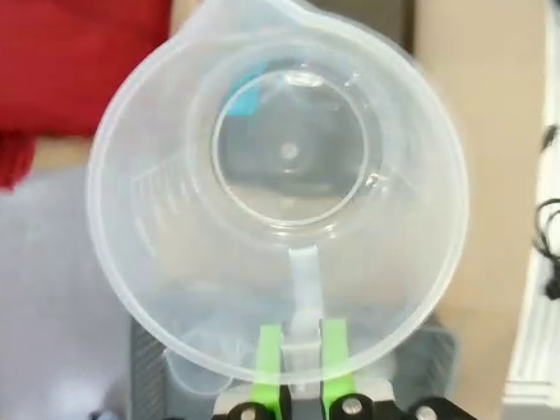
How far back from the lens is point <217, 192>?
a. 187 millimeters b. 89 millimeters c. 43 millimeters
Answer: a. 187 millimeters
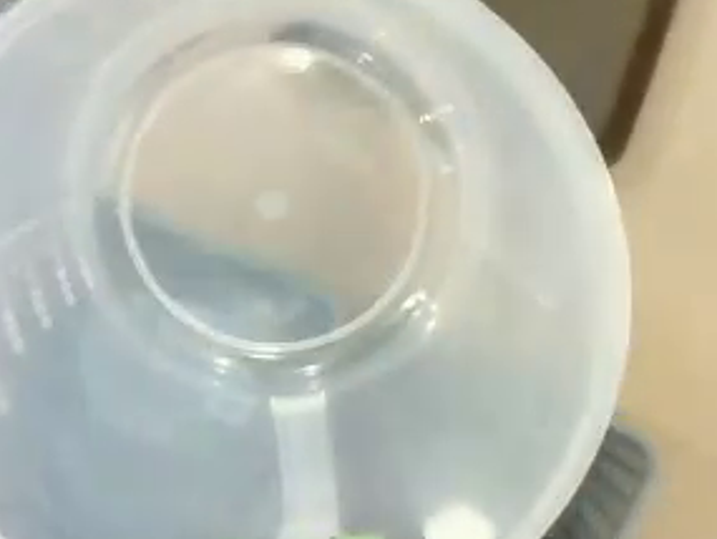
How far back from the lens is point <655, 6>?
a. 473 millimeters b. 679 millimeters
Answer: b. 679 millimeters
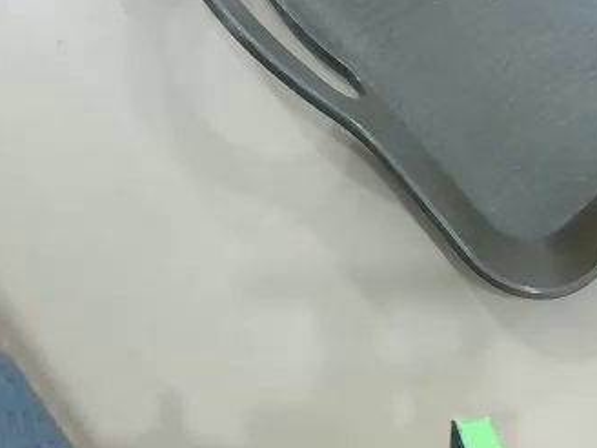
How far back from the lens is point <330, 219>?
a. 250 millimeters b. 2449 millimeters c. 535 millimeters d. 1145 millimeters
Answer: a. 250 millimeters
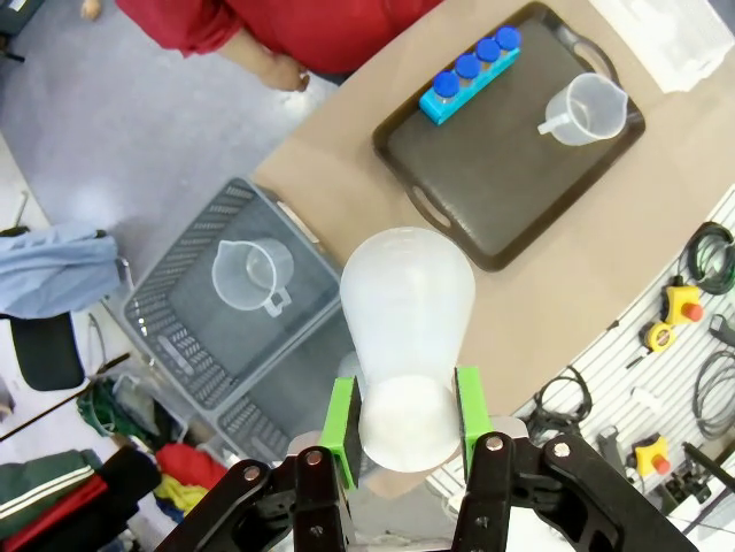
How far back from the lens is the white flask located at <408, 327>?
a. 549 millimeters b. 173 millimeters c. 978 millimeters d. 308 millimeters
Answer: b. 173 millimeters
